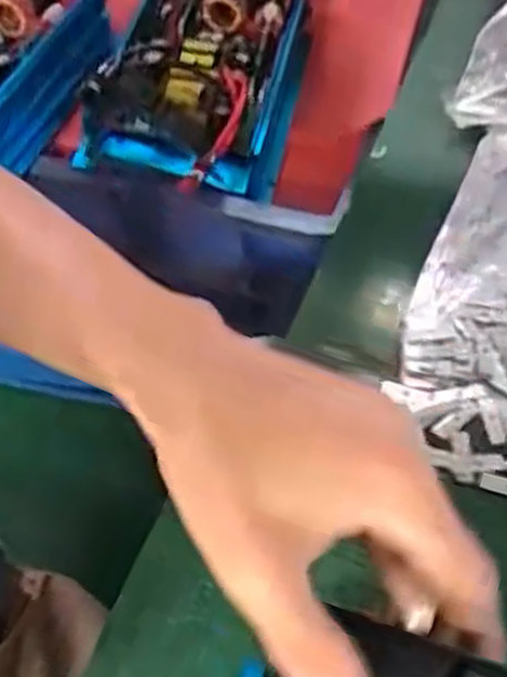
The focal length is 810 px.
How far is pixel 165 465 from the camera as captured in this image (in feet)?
0.832

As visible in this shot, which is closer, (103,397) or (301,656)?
(301,656)

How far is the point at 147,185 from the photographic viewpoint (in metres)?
0.688

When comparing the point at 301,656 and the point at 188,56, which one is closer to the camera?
the point at 301,656

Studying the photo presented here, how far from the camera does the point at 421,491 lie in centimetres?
24.6

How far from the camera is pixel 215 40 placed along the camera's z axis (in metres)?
0.758

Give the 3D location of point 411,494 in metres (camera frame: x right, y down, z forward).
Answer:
(0.049, 0.048, 0.244)

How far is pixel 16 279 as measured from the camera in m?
0.326

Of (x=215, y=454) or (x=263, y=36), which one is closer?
(x=215, y=454)

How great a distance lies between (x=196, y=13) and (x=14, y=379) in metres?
0.638

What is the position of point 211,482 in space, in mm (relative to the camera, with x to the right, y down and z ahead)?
(-13, 44, 245)

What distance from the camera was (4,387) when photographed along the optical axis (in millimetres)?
1226

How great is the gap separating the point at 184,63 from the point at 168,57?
0.70 inches

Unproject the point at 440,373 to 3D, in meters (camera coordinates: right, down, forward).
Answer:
(0.091, 0.017, 0.393)

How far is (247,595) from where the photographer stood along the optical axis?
0.236 metres

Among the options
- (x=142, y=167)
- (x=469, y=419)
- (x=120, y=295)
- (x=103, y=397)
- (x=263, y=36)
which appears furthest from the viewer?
(x=103, y=397)

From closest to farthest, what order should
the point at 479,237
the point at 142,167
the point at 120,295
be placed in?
1. the point at 120,295
2. the point at 479,237
3. the point at 142,167

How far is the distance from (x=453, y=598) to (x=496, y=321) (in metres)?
0.189

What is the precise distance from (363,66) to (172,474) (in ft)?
2.499

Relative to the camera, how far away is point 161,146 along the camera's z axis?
2.276 ft

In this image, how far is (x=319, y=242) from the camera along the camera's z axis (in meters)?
0.653

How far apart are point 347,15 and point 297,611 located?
2.613 ft

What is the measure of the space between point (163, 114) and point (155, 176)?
0.058 meters
